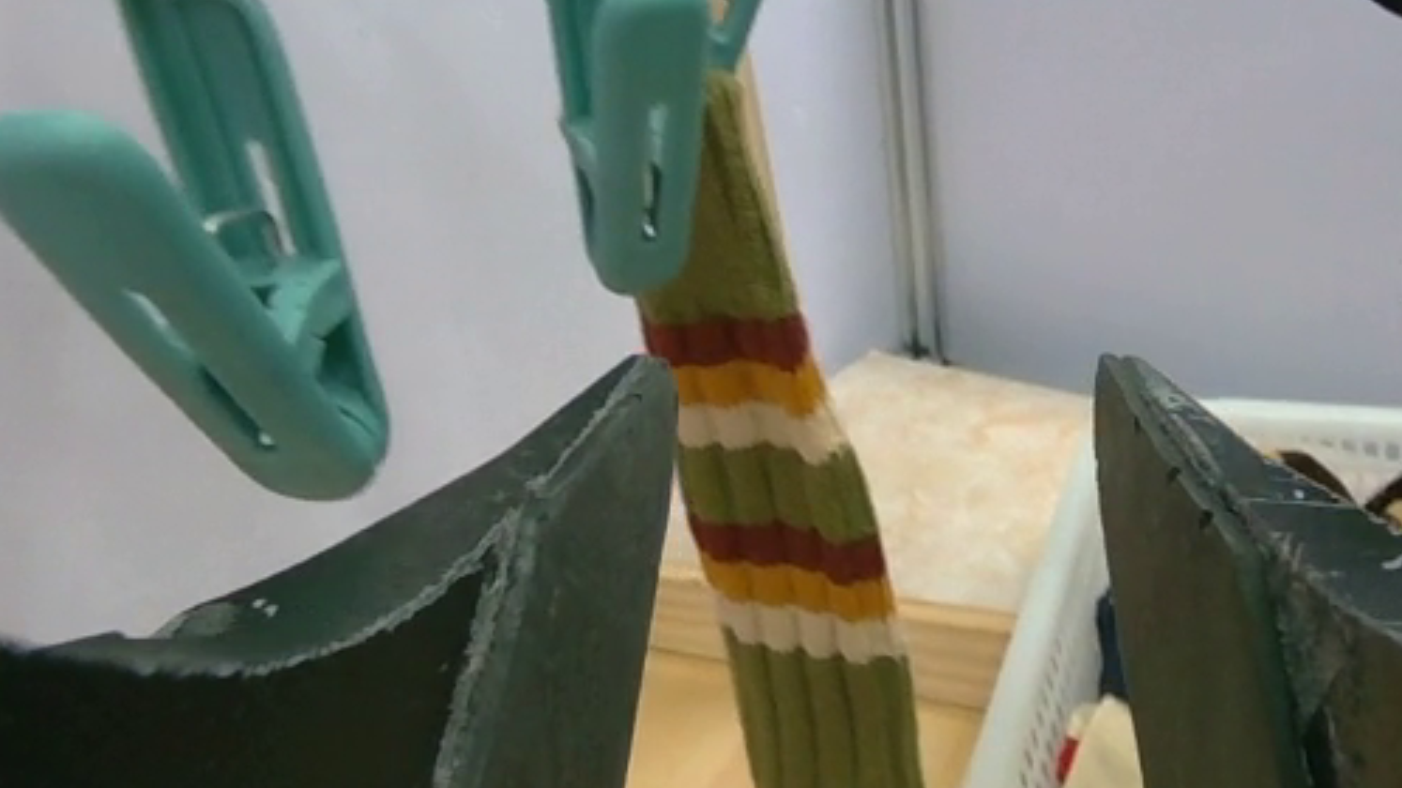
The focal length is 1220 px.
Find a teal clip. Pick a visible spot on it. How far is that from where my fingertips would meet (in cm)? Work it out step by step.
Where the fingertips would meet: at (878, 392), depth ≈ 14.9 cm
Teal clip: at (198, 268), depth ≈ 11.0 cm
Ahead = object depth − fingertip depth = 11.0 − 14.9 = -3.9 cm
Right of the fingertips ≈ -6.2 cm
Down from the fingertips ≈ -1.6 cm
Total distance = √(ahead² + right² + down²) = √((-3.9)² + (-6.2)² + (-1.6)²) = 7.5 cm
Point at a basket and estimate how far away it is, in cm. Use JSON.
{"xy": [1344, 443], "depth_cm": 60.5}
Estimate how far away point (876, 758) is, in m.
0.24
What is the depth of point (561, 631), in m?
0.10
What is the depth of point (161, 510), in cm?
58.8
